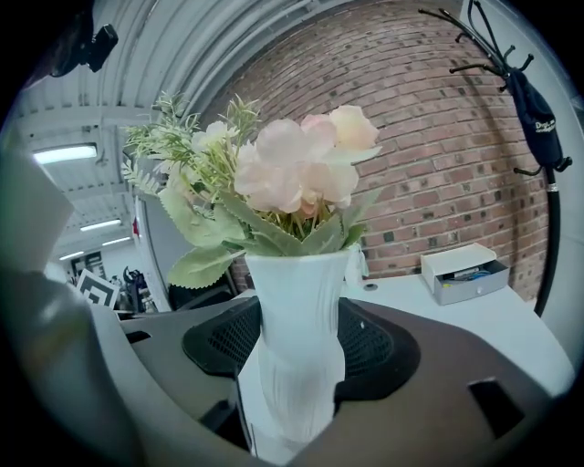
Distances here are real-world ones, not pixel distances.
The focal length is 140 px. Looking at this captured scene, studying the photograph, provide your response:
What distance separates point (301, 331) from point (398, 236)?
0.579 metres

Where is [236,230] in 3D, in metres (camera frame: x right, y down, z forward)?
(-0.037, -0.001, 0.083)

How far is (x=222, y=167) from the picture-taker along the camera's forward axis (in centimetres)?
8.0

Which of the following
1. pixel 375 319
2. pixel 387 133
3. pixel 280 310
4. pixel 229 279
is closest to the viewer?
pixel 375 319

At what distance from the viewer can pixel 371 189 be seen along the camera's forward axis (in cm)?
50.3

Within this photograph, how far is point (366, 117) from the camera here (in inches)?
17.35

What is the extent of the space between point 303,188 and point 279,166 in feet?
0.059

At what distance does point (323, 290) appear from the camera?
0.075m

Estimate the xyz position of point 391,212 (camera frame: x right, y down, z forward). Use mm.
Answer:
(383, -81, 480)

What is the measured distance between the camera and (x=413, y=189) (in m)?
0.419

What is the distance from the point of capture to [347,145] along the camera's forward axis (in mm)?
72

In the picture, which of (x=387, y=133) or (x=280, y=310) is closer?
(x=280, y=310)

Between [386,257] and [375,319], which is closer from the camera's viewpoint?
[375,319]

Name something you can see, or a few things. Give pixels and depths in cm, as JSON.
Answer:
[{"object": "white ribbed vase", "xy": [294, 347], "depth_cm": 7.9}]

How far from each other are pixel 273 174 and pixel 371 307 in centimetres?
9.5

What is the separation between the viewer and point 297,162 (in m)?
0.070

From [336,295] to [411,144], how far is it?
2.106 feet

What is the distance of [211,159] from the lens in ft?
0.256
